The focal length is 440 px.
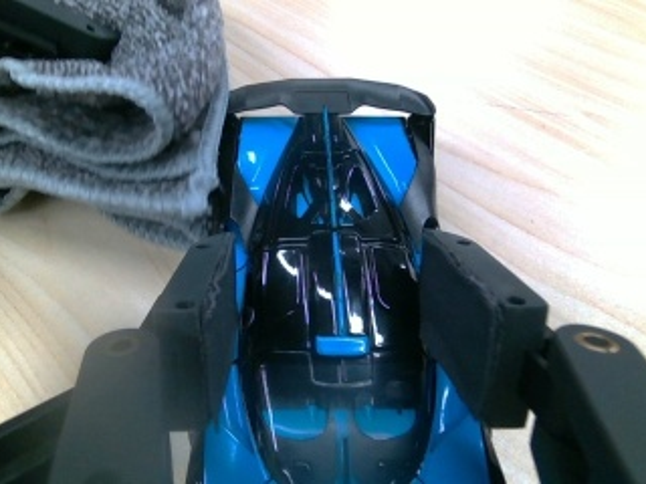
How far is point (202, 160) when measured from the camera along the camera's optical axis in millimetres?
115

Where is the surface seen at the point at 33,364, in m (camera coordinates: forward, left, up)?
(0.122, 0.085, -0.036)

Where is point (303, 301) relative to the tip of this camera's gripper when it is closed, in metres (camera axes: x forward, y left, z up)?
(-0.025, 0.004, -0.006)

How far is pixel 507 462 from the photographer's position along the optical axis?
115mm

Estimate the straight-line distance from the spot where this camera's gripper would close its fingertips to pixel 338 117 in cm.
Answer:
4.3

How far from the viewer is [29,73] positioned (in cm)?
11.4

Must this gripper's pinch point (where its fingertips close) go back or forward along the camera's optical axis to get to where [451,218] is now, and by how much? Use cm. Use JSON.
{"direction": "forward", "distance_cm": 4.2}

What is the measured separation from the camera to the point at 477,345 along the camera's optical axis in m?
0.073

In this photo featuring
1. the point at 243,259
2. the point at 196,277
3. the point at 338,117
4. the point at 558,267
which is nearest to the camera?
the point at 196,277

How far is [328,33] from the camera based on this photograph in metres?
0.207

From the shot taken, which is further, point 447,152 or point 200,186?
point 447,152

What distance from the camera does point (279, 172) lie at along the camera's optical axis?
0.363 ft

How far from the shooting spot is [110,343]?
59 millimetres

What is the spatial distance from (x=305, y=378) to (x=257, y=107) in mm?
79

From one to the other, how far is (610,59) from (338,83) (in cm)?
14.6

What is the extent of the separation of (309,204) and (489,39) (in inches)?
6.20

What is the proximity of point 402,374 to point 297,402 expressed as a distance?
2.1 centimetres

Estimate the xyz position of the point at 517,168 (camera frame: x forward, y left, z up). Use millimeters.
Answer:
(167, -72, 27)

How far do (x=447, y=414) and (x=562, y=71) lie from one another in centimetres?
17.5

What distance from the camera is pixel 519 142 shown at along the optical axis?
0.573 ft

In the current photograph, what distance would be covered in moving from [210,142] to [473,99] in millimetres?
123

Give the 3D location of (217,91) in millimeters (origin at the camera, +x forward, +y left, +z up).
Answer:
(118, 29, 41)

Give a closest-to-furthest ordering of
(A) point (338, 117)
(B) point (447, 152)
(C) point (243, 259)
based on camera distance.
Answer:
(C) point (243, 259) → (A) point (338, 117) → (B) point (447, 152)

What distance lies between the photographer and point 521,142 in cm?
17.5

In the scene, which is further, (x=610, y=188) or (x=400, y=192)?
(x=610, y=188)

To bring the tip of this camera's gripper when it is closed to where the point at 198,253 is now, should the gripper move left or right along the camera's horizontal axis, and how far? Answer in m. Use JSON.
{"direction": "left", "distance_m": 0.025}

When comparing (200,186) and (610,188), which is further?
(610,188)
